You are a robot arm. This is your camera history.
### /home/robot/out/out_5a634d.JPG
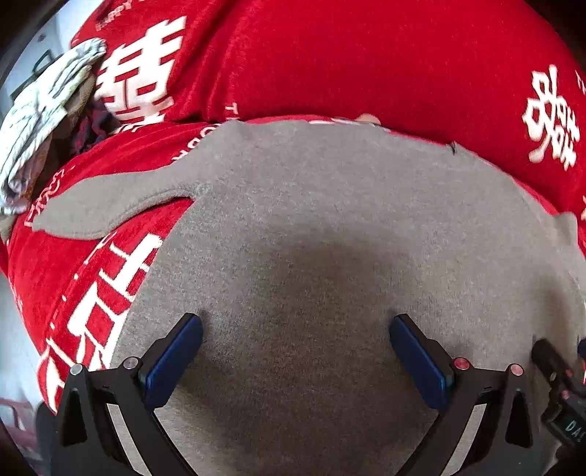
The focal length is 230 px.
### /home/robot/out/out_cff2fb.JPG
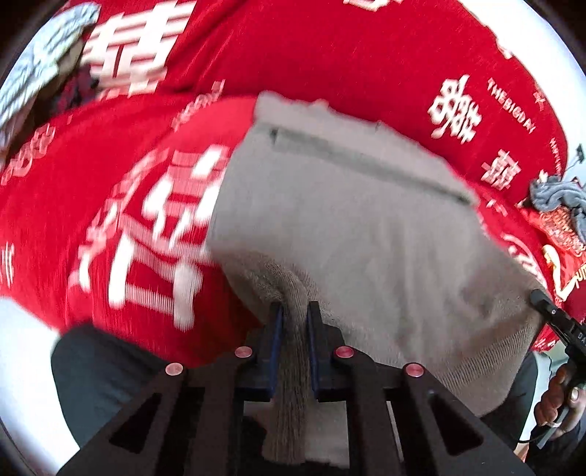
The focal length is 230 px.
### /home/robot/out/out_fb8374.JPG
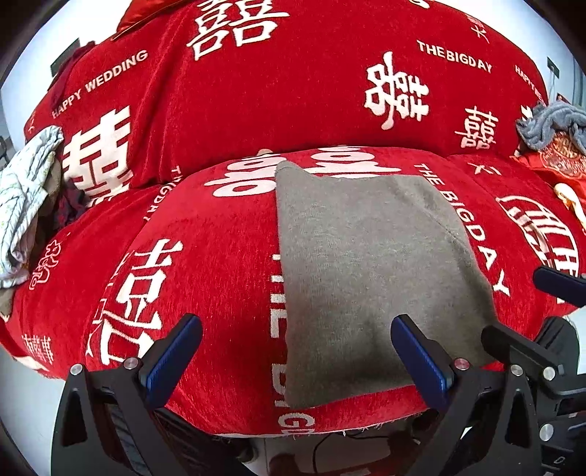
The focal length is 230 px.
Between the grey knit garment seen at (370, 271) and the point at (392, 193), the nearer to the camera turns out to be the grey knit garment seen at (370, 271).
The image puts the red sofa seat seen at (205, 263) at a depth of 265mm.
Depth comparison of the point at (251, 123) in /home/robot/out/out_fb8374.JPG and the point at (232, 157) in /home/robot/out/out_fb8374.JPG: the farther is the point at (232, 157) in /home/robot/out/out_fb8374.JPG.
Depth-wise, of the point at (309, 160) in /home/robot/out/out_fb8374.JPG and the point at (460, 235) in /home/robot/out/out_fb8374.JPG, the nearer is the point at (460, 235) in /home/robot/out/out_fb8374.JPG.
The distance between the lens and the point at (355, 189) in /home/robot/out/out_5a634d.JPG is 168mm.
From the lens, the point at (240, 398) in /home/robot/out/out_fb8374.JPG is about 184mm away.
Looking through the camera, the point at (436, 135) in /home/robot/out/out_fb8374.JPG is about 485mm away.
